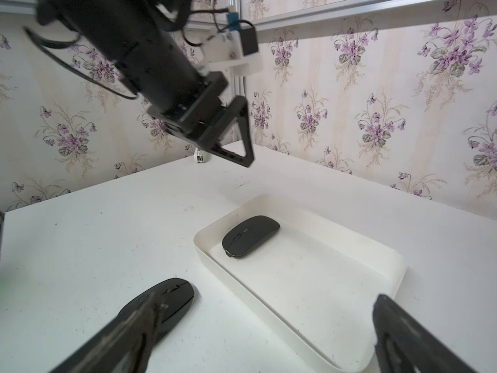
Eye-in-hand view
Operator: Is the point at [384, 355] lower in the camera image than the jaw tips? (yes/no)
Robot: Yes.
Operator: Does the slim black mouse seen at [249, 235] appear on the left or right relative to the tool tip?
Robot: Left for the slim black mouse seen at [249, 235].
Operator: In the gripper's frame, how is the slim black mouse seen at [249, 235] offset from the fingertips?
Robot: The gripper should go 0.018 m left, 0.162 m down and 0.240 m forward.
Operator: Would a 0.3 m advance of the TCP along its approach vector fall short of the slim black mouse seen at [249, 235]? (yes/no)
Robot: No
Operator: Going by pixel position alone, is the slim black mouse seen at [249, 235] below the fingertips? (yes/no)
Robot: No.
